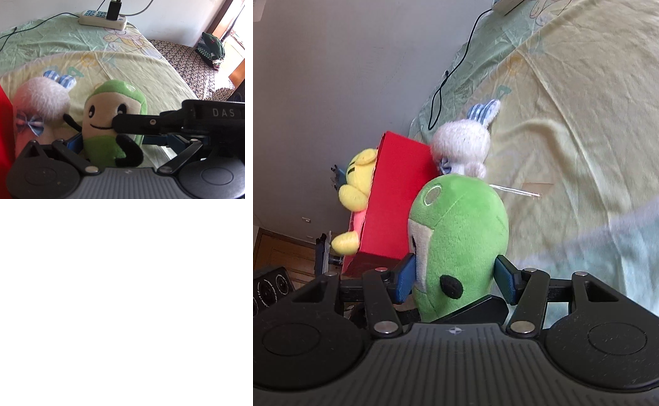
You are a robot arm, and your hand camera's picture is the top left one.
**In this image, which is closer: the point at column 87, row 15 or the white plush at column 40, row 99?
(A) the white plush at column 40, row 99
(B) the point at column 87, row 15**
(A)

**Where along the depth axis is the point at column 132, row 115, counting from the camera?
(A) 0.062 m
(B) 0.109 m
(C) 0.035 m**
(B)

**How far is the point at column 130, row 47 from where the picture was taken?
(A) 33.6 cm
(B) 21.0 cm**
(A)

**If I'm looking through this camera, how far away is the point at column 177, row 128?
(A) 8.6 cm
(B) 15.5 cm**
(A)

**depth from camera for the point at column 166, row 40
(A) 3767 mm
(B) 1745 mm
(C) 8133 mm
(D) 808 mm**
(D)

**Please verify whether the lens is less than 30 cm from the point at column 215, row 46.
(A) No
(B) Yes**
(A)

